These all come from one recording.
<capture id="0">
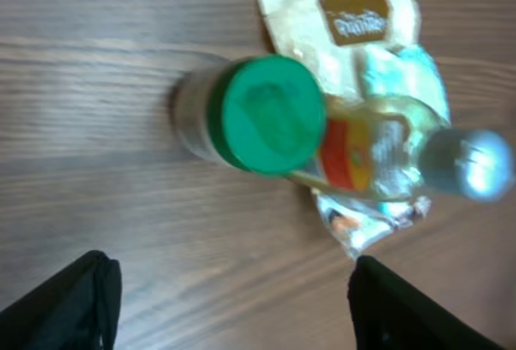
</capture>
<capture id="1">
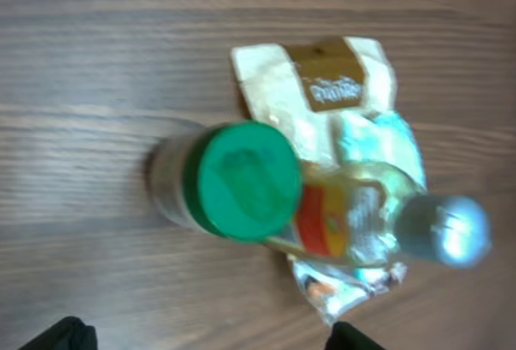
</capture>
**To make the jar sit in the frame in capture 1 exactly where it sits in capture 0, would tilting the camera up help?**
no

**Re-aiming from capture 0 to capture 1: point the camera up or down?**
up

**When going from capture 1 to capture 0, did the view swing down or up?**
down

